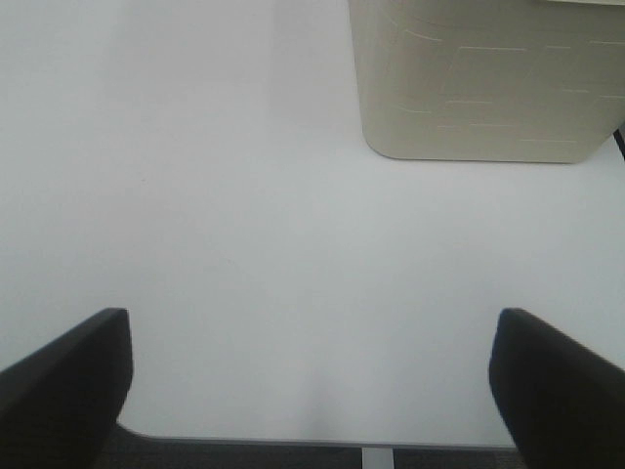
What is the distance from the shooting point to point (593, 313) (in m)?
0.358

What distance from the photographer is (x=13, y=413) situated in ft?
0.241

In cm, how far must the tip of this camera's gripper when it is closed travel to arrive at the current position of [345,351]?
22.2

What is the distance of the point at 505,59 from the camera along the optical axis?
32.8 cm

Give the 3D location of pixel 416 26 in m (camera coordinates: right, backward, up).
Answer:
(0.065, -0.307, 0.119)

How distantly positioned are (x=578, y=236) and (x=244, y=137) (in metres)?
0.288

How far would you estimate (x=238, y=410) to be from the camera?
30.9cm

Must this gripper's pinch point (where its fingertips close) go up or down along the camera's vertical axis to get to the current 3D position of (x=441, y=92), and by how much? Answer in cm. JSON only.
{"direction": "up", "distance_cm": 12.2}

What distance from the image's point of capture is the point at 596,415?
0.275 feet

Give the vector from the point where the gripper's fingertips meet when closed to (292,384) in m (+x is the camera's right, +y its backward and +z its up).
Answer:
(-0.013, -0.199, -0.077)

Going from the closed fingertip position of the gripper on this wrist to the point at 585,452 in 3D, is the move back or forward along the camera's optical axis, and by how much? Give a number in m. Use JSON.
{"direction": "back", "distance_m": 0.034}

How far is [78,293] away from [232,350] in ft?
0.384

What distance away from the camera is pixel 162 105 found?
446mm

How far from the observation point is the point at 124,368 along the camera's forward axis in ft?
0.378

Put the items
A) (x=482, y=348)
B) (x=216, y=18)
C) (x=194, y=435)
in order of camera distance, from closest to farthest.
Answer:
(x=194, y=435)
(x=482, y=348)
(x=216, y=18)

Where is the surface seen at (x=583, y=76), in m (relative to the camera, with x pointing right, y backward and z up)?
(0.188, -0.343, 0.098)

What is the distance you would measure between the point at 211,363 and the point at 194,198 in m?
0.135

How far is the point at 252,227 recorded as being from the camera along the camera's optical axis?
1.253 feet

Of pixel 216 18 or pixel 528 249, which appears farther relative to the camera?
pixel 216 18

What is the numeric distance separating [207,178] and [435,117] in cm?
18.9

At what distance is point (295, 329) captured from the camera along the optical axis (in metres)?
0.339

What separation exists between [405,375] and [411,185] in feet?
0.523

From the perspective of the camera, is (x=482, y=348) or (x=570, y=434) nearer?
(x=570, y=434)

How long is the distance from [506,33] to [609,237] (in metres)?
0.194

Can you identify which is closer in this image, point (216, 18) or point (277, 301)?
point (277, 301)

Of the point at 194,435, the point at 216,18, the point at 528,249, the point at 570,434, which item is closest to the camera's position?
the point at 570,434

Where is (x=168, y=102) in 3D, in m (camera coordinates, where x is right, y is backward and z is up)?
(-0.132, -0.448, 0.106)
